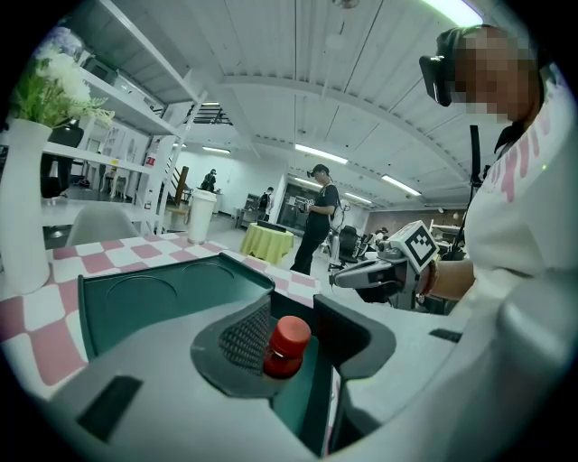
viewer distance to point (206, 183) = 4039 millimeters.
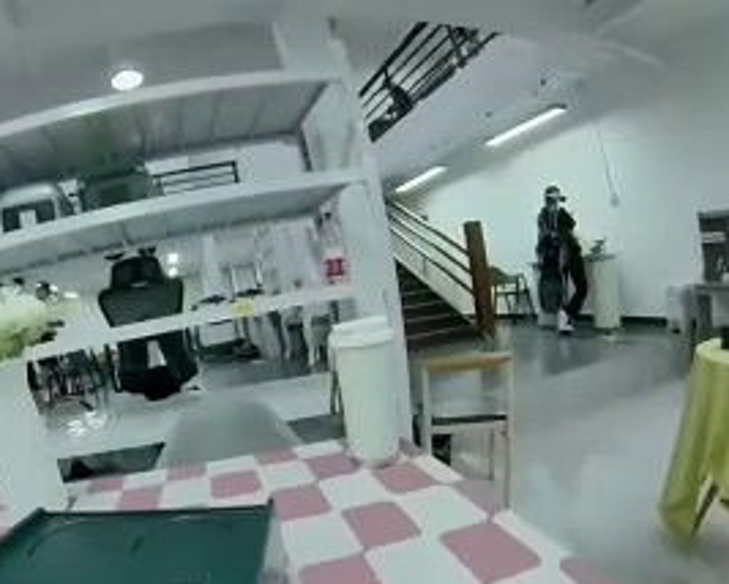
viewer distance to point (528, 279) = 5727 millimeters.
